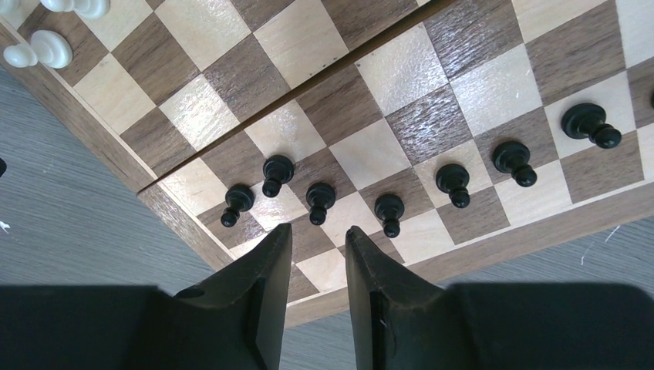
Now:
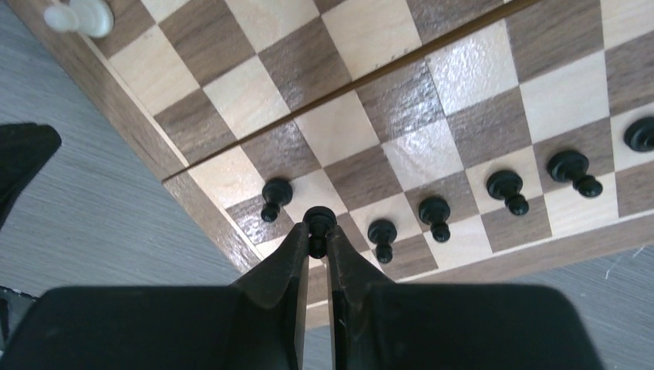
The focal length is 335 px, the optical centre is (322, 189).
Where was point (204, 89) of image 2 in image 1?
[160, 107]
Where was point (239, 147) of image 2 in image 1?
[199, 158]
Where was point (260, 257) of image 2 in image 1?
[233, 259]
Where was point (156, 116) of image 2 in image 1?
[121, 135]
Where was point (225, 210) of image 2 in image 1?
[196, 217]
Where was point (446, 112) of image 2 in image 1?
[384, 113]
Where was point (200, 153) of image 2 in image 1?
[166, 166]
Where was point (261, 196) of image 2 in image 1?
[225, 203]
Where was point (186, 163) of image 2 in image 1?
[155, 176]
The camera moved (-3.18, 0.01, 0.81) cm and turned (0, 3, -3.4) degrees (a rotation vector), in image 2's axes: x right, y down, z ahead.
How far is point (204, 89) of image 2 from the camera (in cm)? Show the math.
Match in image 1: (160, 107)
Lens distortion: small
Corrected for the turn = (160, 107) rotated by (0, -3, 3.4) degrees = (143, 95)
Disparity in x = 143 - 204 = -61 px
Pixels from centre = 143 - 322 = -179 px
Depth = (focal length * move right - pixels from centre * move ahead) / disparity = (335 * (-3.18) - (-179) * 0.81) / (-61) = (-1065.3 - (-144.99)) / (-61) = -920.31 / (-61) = 15.1 cm
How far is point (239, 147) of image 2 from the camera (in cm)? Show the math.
Match in image 1: (199, 158)
Lens distortion: small
Corrected for the turn = (199, 158) rotated by (0, -3, 3.4) degrees = (181, 149)
Disparity in x = 181 - 239 = -58 px
Pixels from centre = 181 - 322 = -141 px
Depth = (focal length * move right - pixels from centre * move ahead) / disparity = (335 * (-3.18) - (-141) * 0.81) / (-58) = (-1065.3 - (-114.21)) / (-58) = -951.09 / (-58) = 16.4 cm
